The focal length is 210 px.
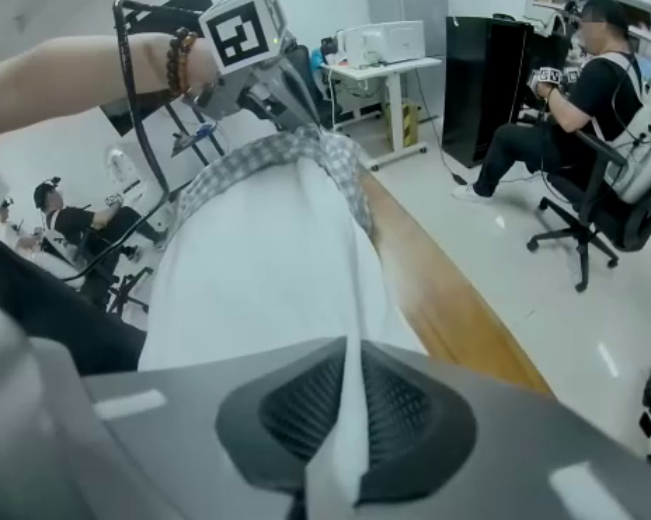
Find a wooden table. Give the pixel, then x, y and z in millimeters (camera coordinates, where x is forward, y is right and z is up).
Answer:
(452, 314), at (274, 178, -83)

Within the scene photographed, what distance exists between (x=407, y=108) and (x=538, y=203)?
3.725 feet

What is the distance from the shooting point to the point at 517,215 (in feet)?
3.178

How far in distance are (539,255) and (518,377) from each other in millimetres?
1087

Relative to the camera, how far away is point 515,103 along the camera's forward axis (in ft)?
2.796

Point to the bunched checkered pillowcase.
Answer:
[268, 156]

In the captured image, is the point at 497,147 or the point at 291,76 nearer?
the point at 291,76

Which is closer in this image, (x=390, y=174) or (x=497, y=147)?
(x=497, y=147)

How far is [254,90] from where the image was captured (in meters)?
0.199

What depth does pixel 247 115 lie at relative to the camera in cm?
172.0

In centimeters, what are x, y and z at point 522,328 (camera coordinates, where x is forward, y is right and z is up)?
(71.7, 85.7, -34.0)

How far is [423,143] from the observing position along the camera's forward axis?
1.459 meters

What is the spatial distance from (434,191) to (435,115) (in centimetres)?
114.5

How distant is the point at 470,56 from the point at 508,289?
4.313ft

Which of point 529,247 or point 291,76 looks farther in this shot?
point 529,247

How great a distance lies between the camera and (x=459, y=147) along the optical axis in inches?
48.93

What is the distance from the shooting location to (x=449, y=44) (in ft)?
2.541

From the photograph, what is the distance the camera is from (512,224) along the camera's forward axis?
37.47 inches

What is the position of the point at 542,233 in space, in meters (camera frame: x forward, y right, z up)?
(0.860, 1.225, 0.115)

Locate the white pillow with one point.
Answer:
[263, 272]
